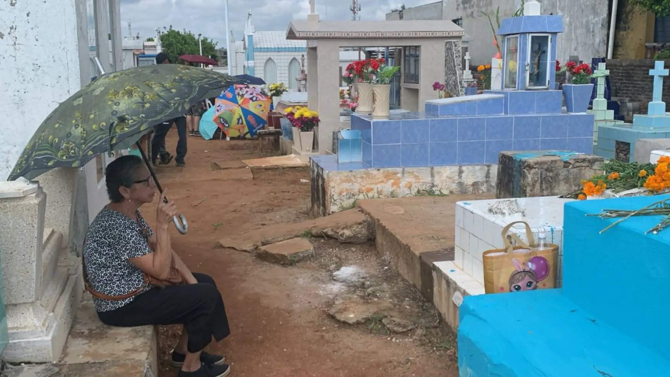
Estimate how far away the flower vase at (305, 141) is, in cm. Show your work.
Opposite edges: (306, 131), (306, 152)
True size ≈ 38.5 cm
Size in the image = 152 - 131 = 21 px
Focal length ≈ 610 px
Distance from the camera = focal length × true size / size in the image = 610 × 38.5 / 21 = 1118.3 cm
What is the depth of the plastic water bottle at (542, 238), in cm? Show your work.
Opposite edges: (542, 229), (543, 250)
True size ≈ 10.8 cm
Size in the image = √((543 - 542)² + (250 - 229)²) = 21 px
Distance from the camera = focal length × true size / size in the image = 610 × 10.8 / 21 = 313.7 cm
